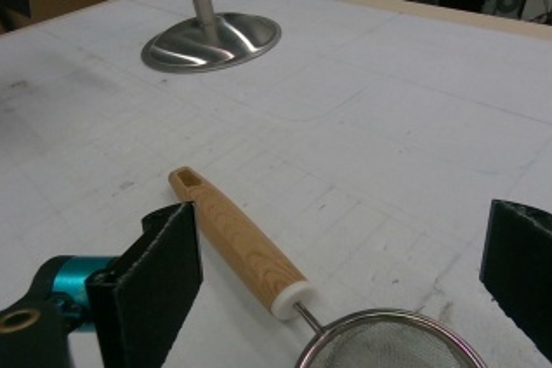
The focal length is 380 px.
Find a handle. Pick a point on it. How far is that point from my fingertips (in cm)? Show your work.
Where the fingertips would meet: at (331, 236), depth: about 11.2 cm
Handle: at (247, 249), depth: about 16.6 cm
Forward = object depth - fingertip depth = 16.6 - 11.2 = 5.4 cm
Right of the fingertips: about -3.3 cm
Down from the fingertips: about 0.9 cm
Distance = sqrt(forward^2 + right^2 + down^2) = sqrt(5.4^2 + (-3.3)^2 + 0.9^2) = 6.4 cm
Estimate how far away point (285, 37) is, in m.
0.392
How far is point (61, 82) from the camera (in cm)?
36.6
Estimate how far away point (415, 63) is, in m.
0.319
